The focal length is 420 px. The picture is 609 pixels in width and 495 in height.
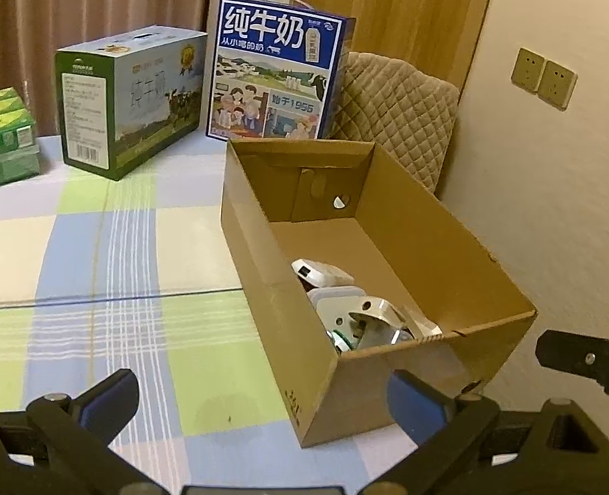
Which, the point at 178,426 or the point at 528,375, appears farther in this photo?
the point at 528,375

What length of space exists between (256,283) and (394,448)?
0.212 metres

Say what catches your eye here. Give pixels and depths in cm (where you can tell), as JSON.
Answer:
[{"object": "blue milk carton", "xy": [278, 68], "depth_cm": 67.6}, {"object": "green-and-blue milk carton", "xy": [130, 105], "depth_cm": 57.0}, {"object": "white plug adapter", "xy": [383, 311], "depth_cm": 37.7}, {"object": "open cardboard box", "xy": [275, 230]}]

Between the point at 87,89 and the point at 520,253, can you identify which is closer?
the point at 87,89

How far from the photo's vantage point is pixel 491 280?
39.4 centimetres

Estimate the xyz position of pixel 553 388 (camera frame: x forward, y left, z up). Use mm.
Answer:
(784, -575, -305)

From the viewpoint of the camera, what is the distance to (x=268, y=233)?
35.8 centimetres

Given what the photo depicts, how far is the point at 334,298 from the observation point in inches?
16.03

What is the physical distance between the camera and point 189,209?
586 mm

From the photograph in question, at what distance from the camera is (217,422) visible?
0.337 m

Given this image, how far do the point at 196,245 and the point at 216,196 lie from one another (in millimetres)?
125

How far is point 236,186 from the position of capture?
0.459 meters

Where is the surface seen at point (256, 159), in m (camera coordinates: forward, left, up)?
(0.520, 0.060, 0.113)

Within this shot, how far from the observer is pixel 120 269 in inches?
18.21

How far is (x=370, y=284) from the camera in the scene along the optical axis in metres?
0.532

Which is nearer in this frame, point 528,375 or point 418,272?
point 418,272

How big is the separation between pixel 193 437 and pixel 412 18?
0.908 m

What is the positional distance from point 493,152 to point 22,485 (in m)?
1.064
